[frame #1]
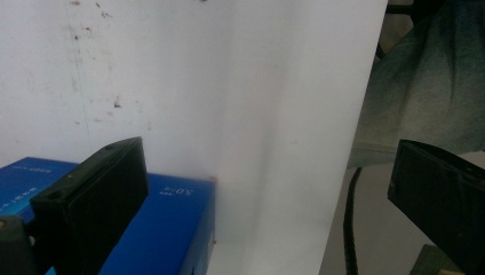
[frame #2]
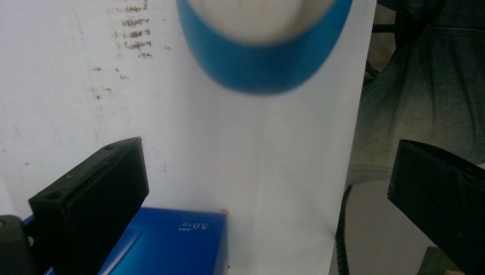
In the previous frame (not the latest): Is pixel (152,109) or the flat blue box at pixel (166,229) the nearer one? The flat blue box at pixel (166,229) is nearer.
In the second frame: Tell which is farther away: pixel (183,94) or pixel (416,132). It's pixel (416,132).
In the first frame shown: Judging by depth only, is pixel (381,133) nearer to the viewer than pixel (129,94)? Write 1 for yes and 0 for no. 0
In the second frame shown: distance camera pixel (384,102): Maybe 41.8 cm.
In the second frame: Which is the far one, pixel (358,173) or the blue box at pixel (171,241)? The more distant is pixel (358,173).
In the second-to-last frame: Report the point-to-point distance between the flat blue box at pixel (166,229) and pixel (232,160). Just about 10.0 cm.
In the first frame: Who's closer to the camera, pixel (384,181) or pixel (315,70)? Pixel (315,70) is closer to the camera.
